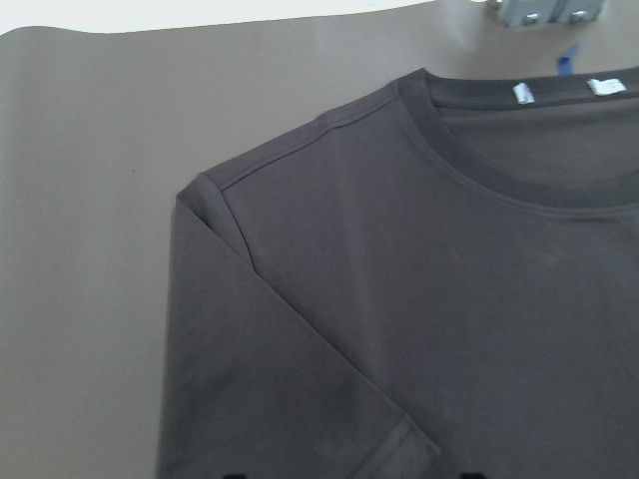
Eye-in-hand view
What's the z-distance of point (160,104) from the camera? Round it. Spell it out.
Answer: Thirty centimetres.
Let me know the depth of point (454,189). Round it. Spell it out.
Answer: Twenty-seven centimetres.
What's the range from the camera to point (248,275)? Round it. Spell it out.
Answer: Twenty-five centimetres.
how far apart point (160,104) and point (302,173)
Round it. Spell it out.
Answer: Eleven centimetres.
